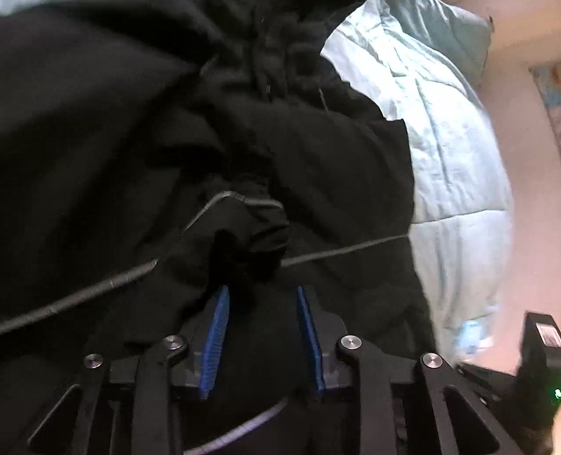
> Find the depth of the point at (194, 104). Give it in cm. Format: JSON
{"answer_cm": 13.9}
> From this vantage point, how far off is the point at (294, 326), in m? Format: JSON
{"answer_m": 0.171}
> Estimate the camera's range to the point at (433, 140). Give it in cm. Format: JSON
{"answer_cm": 46.4}
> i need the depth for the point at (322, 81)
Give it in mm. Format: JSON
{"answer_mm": 235}
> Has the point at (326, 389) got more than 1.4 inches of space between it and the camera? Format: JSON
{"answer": true}
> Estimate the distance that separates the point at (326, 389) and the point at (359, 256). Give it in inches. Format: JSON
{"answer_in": 7.2}
